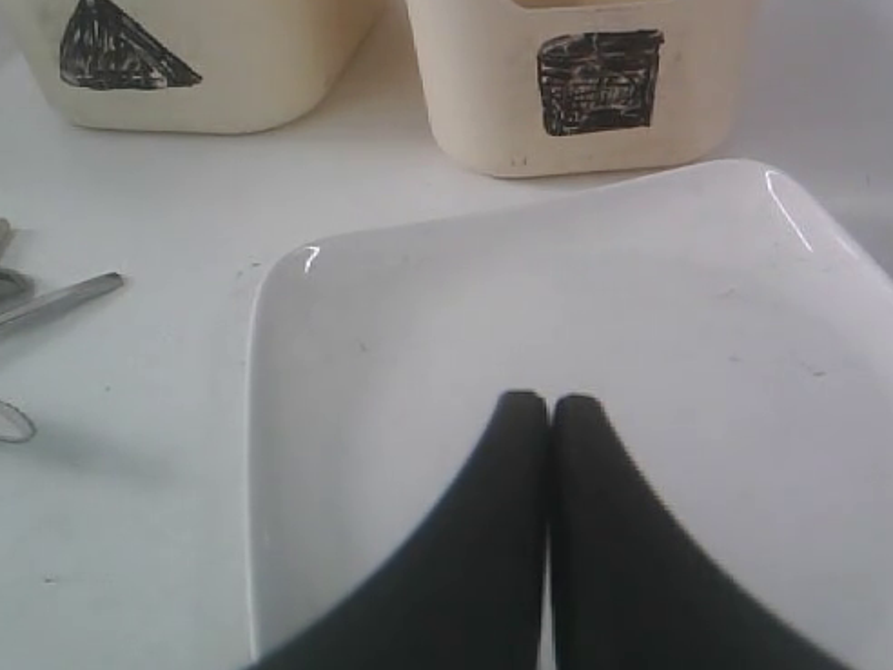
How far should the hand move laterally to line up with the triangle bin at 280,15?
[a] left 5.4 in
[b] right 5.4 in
[a]
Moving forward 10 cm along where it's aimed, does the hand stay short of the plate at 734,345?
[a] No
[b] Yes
[b]
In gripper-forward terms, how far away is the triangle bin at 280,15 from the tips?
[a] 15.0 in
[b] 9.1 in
[a]
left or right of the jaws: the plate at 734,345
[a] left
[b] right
[b]
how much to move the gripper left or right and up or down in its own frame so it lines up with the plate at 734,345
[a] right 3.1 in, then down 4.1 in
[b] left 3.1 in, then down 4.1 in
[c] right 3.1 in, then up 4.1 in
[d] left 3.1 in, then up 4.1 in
[a]
